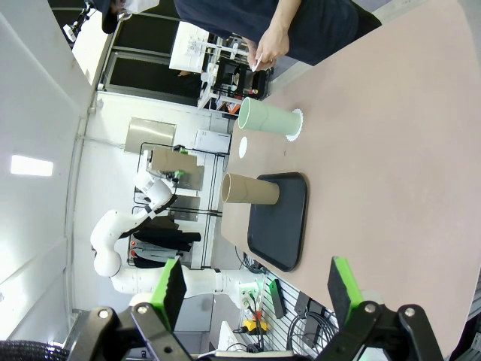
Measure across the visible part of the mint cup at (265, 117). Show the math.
Actual size ≈ 17.9 cm
Endpoints: (240, 111), (301, 127)
Size in the image = √((301 − 240)² + (127 − 111)²) = 63 px
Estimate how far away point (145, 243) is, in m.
4.305
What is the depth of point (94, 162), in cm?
409.9
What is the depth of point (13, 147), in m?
1.945
